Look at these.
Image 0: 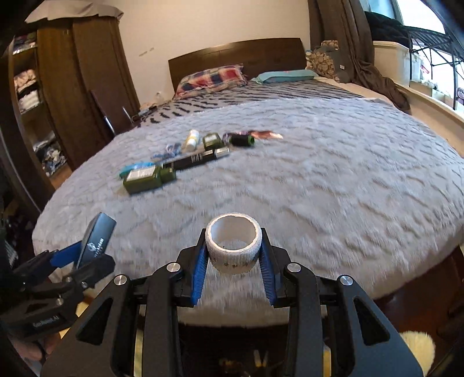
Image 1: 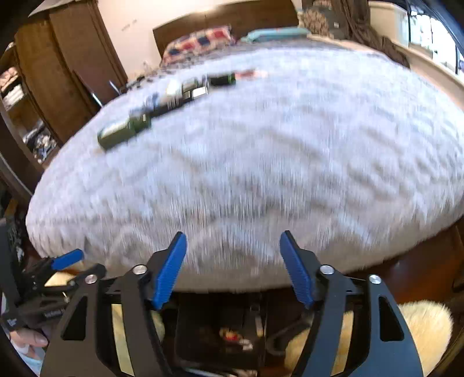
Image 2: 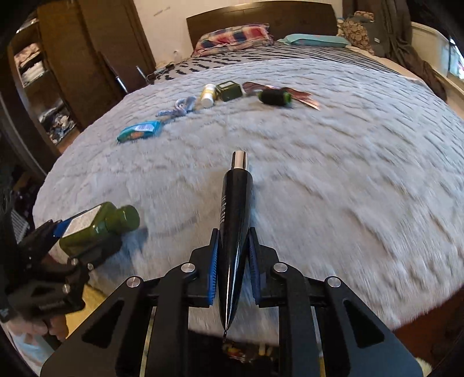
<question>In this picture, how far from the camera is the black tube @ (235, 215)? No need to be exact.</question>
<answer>~11 centimetres</answer>
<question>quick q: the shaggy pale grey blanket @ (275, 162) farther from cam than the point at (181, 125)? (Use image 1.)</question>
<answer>no</answer>
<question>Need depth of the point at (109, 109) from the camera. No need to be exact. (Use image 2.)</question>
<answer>~118 centimetres</answer>
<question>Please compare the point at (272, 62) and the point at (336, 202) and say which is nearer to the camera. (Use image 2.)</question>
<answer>the point at (336, 202)</answer>
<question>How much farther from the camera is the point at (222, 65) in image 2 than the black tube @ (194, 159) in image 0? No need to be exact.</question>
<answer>36 centimetres</answer>
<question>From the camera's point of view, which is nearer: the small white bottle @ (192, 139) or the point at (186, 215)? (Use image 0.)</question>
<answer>the point at (186, 215)</answer>
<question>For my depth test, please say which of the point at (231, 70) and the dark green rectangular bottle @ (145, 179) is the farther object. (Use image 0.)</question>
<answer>the point at (231, 70)</answer>
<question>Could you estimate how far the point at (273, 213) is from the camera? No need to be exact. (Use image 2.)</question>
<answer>~13 centimetres</answer>
